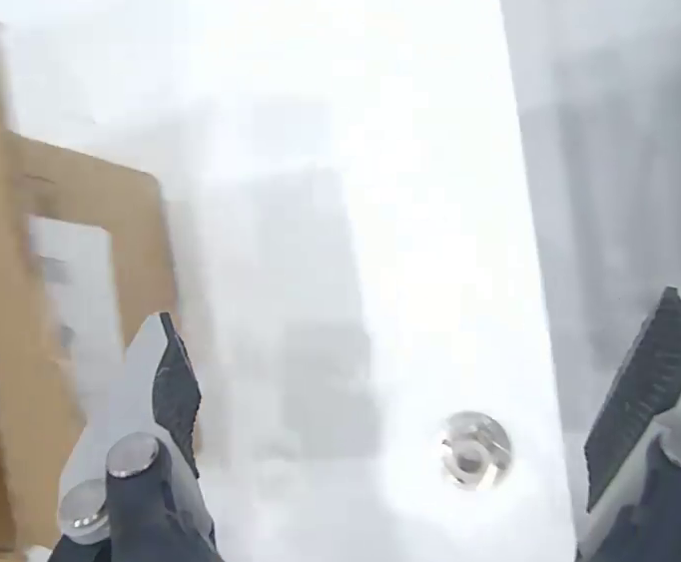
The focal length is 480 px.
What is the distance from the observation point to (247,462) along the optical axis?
0.402 meters

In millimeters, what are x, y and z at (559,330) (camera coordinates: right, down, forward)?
(412, 97, 868)

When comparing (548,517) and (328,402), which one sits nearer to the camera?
(548,517)

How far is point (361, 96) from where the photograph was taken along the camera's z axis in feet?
1.196

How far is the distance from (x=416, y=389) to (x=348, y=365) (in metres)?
0.056

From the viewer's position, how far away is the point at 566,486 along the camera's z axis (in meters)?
0.315

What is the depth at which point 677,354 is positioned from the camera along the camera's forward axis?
78mm

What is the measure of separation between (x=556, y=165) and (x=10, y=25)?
2.664 feet

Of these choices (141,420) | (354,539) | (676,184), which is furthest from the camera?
(676,184)

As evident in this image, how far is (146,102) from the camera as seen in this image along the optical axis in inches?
16.87

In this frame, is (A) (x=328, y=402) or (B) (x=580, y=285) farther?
(B) (x=580, y=285)

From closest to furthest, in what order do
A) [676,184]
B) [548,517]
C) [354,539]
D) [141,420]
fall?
[141,420]
[548,517]
[354,539]
[676,184]

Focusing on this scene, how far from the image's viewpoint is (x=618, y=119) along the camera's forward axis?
83.3cm

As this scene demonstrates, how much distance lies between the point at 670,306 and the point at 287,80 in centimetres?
35.5

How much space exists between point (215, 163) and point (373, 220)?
0.464ft

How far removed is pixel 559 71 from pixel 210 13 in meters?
0.718

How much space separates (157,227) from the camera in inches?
16.21

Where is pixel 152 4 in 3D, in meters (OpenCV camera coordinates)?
(-0.158, -0.230, 0.425)

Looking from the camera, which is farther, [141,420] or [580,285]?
[580,285]

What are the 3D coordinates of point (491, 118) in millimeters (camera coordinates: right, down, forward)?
(103, -114, 328)

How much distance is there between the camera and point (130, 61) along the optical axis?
17.05 inches

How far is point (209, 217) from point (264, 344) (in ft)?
0.371

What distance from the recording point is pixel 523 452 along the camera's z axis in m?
0.325
